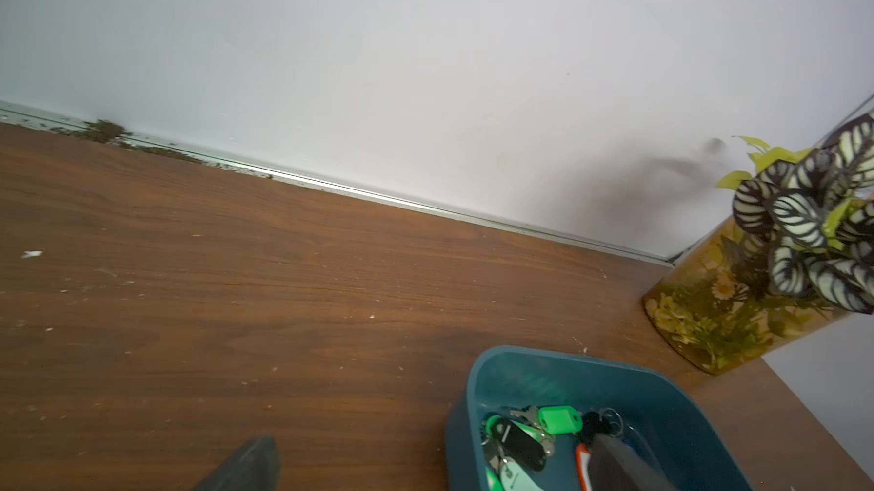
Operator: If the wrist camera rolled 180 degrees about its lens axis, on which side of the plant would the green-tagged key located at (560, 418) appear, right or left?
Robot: Right
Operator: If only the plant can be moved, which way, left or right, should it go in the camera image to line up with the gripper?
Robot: Left
